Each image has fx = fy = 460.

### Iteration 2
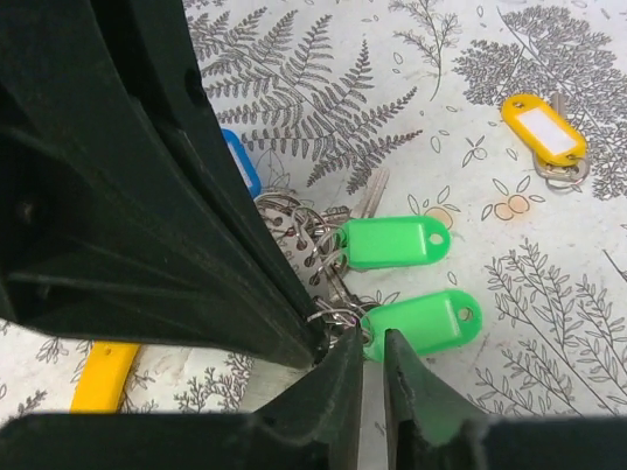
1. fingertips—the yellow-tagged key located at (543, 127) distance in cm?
Roughly 13.7 cm

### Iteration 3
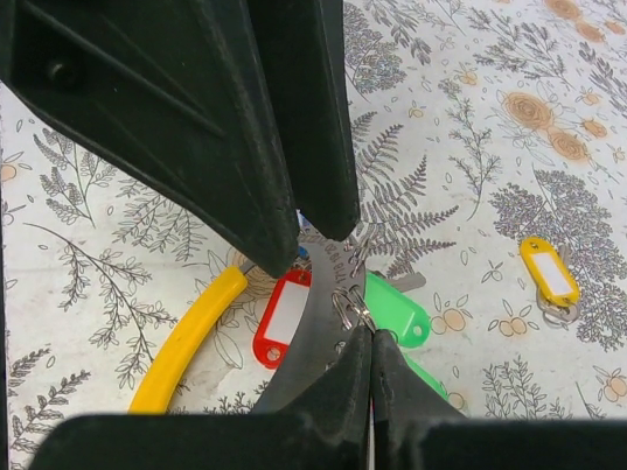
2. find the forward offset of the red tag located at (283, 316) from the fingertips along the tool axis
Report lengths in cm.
Roughly 4.4 cm
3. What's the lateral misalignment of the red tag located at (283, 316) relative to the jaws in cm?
Left 4.2 cm

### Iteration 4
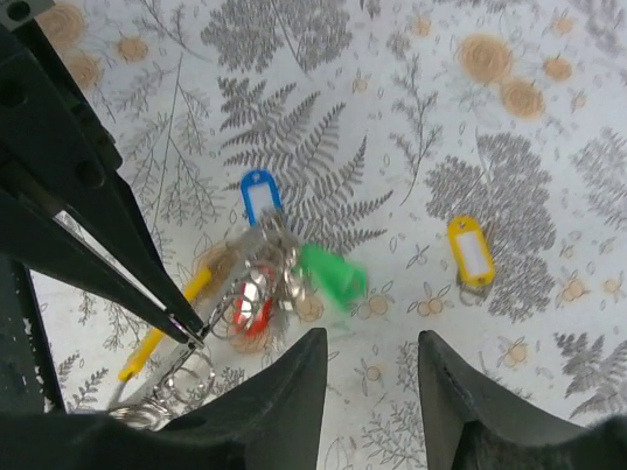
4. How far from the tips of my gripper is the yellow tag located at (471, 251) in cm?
Roughly 16.5 cm

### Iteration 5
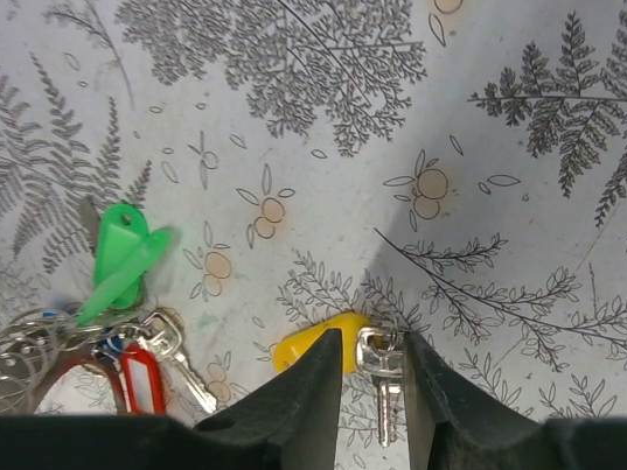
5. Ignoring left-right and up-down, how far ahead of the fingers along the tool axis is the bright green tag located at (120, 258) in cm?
Roughly 4.9 cm
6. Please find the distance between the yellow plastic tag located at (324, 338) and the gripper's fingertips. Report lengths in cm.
Roughly 2.2 cm
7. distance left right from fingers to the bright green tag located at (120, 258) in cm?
Left 10.6 cm
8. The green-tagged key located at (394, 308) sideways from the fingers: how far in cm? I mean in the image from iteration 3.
Right 1.0 cm
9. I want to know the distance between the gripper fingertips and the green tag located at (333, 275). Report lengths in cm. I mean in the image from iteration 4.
Roughly 13.7 cm
